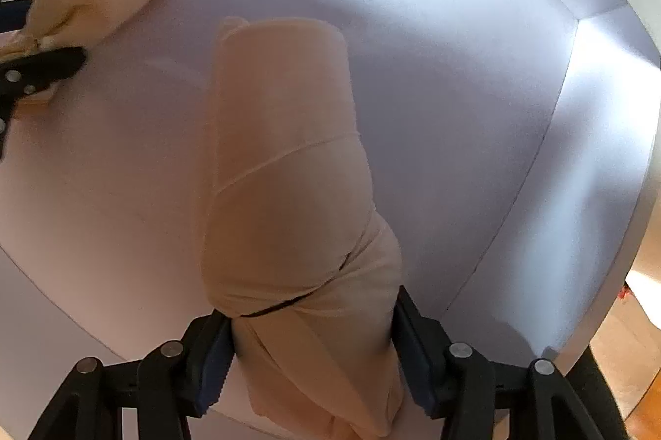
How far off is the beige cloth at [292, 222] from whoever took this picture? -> Around 7.8cm.
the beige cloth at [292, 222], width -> 5.8cm
